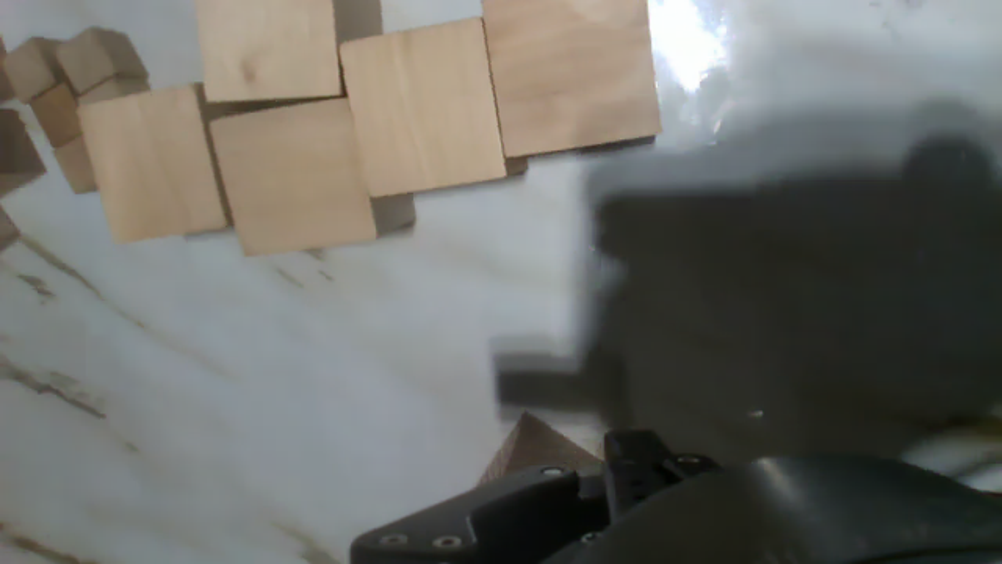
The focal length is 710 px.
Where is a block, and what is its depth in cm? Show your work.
Pixel: (572, 57)
Endpoints: (494, 79), (653, 61)
Apparent span = √((653 − 494)² + (79 − 61)²) = 160 px
Actual span ≈ 4.9 cm
Distance from the camera = focal length × actual span / apparent span = 710 × 4.9 / 160 = 21.7 cm
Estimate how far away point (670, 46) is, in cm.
25.8
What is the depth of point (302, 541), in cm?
33.2
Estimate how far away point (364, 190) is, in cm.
23.8
